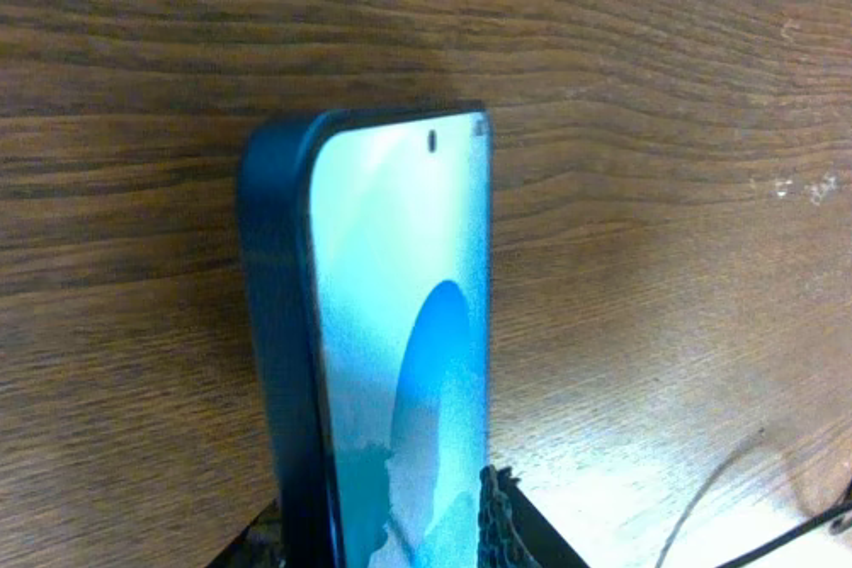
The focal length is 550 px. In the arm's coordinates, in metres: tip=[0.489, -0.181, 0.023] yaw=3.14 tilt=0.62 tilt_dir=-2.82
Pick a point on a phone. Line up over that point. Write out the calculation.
Phone: pixel (380, 340)
Spot straight below the gripper: (409, 502)
Error right in the image ≈ -0.006 m
Error up in the image ≈ 0.031 m
Image right, in the arm's axes = (cos(yaw), sin(yaw)) = (cos(3.14), sin(3.14)) = (-1.000, 0.002)
Image up, in the arm's axes = (-sin(yaw), cos(yaw)) = (-0.002, -1.000)
Move = error right · image right + error up · image up = -0.006 · (-1.000, 0.002) + 0.031 · (-0.002, -1.000) = (0.006, -0.031) m
Target = tip + move = (0.489, -0.181) + (0.006, -0.031) = (0.495, -0.212) m
Distance to move = √(0.006² + (-0.031)²) = 0.032 m
Already lined up (within 0.02 m)? 0.032 ≥ 0.02, so no
